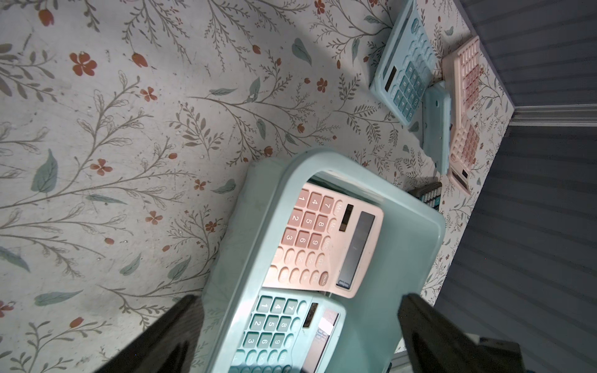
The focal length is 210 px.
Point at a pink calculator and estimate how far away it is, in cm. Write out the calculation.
Location: (324, 253)
Edges: (309, 290), (346, 195)
Size in the image = √((346 − 309)² + (290 − 195)²) = 102 px
Actual size ≈ 11.7 cm
Depth = focal length × actual size / size in the image = 210 × 11.7 / 102 = 24.1 cm
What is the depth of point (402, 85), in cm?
31.9
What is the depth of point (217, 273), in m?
0.24
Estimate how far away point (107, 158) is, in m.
0.19
